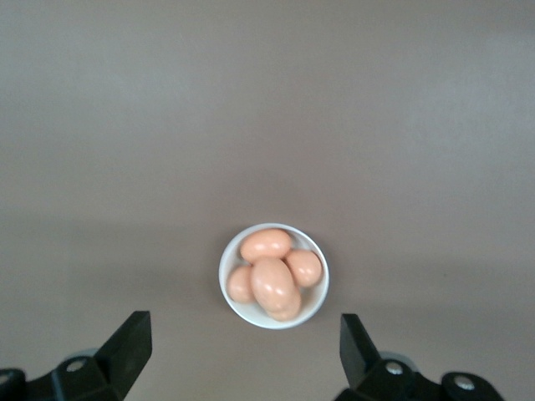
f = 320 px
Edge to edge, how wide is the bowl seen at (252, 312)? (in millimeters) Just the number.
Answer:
121
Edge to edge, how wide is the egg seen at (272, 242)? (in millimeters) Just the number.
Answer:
29
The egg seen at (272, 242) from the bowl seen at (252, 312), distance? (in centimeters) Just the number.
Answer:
8.3
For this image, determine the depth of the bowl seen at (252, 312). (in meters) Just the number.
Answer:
0.364
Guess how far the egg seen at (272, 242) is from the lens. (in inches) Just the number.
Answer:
14.1
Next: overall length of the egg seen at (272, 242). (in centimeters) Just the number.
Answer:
5.8
